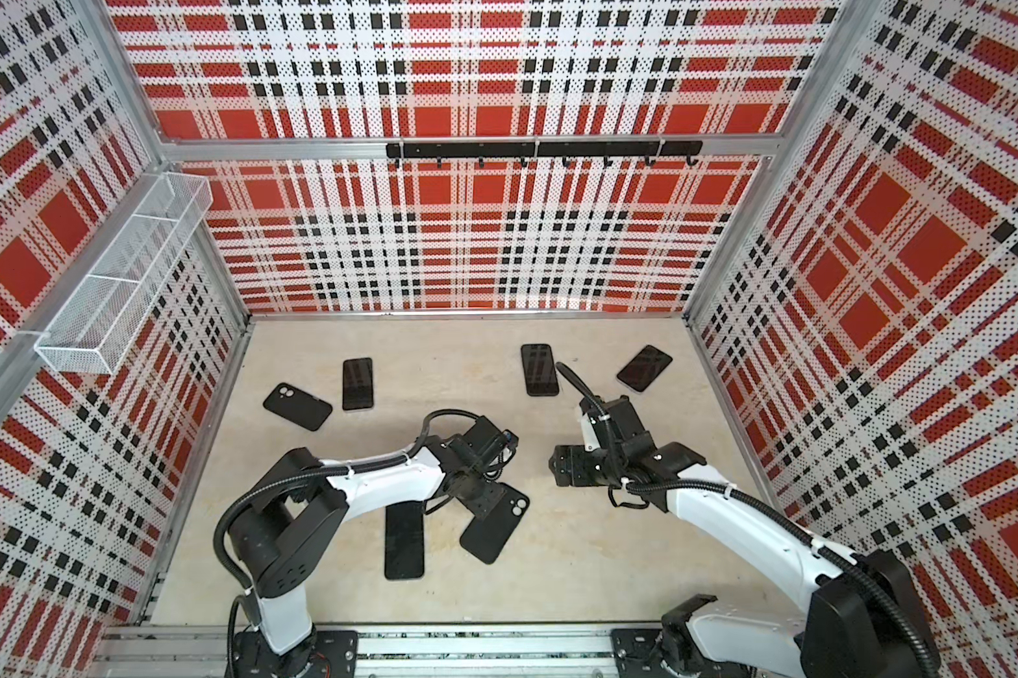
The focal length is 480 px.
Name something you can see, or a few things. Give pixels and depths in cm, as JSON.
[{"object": "black phone", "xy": [650, 363], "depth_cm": 116.0}, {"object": "black phone far left upright", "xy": [358, 388], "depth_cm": 107.8}, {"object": "aluminium front rail", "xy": [167, 655], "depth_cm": 76.4}, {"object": "black phone case", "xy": [290, 401], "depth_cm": 106.7}, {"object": "black hook rail", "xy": [396, 151], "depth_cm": 89.1}]
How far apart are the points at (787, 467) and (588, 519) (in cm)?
41.7
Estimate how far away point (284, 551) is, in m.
0.462
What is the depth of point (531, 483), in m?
0.936
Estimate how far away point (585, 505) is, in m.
0.911
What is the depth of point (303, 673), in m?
0.721
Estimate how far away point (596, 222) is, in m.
1.086
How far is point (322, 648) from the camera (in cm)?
75.1
